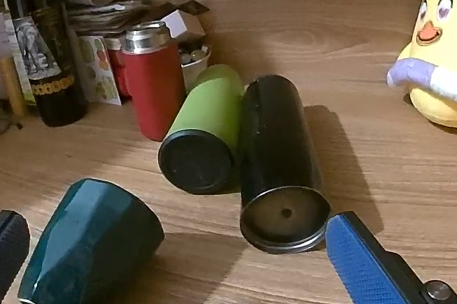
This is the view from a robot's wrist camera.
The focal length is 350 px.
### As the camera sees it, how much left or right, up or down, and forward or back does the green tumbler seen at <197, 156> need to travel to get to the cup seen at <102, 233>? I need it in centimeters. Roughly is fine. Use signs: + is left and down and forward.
[6, 4, -10]

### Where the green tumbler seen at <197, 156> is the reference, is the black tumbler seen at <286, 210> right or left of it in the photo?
right

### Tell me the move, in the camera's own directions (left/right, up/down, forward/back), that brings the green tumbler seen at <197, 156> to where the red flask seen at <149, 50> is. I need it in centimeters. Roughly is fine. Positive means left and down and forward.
[5, -10, 7]

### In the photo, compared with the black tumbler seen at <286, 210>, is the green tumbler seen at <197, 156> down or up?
up

